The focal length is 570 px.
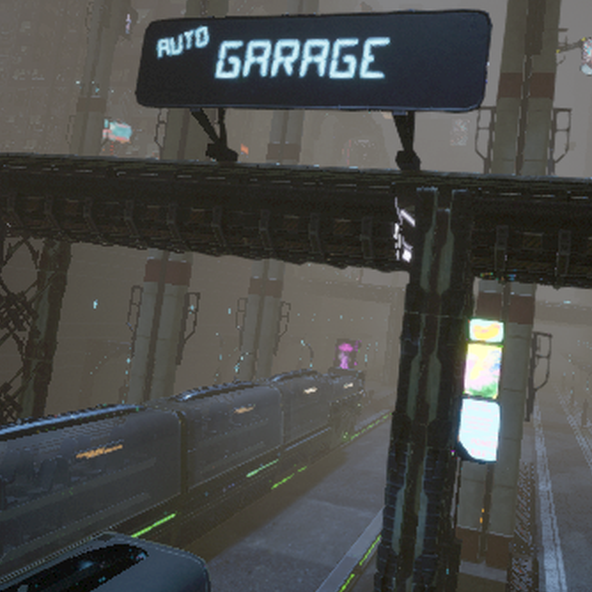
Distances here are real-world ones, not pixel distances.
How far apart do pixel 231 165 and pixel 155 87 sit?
7.72 ft

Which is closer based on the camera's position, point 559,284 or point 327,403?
point 559,284

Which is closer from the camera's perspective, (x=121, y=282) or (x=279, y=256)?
(x=279, y=256)

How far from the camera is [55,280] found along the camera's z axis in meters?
20.5

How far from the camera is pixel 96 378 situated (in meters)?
42.7

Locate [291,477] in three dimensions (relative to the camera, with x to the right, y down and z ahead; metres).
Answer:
(0.03, 10.15, 33.13)

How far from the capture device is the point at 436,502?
42.1 feet

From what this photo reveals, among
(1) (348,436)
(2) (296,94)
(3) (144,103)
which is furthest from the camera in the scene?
(1) (348,436)

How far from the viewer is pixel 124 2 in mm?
44218

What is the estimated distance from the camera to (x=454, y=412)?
1505 centimetres

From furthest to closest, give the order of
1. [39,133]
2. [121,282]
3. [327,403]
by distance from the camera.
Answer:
[39,133] → [121,282] → [327,403]

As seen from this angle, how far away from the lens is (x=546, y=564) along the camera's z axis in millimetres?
21549

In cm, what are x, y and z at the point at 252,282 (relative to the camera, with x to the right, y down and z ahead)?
(-253, -99, 3758)

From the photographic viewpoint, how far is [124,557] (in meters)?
8.75

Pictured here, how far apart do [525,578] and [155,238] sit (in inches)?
660

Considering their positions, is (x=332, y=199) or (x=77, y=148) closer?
(x=332, y=199)

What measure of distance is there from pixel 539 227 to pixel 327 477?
25.6m

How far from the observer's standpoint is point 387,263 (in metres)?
13.8

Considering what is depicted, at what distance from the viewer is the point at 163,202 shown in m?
16.0

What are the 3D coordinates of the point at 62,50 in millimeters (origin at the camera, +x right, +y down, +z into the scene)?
(-27810, -30255, 72159)

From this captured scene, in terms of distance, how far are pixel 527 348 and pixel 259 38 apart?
15.1 meters

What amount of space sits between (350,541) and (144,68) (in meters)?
20.8

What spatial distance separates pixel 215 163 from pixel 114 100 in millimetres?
60321
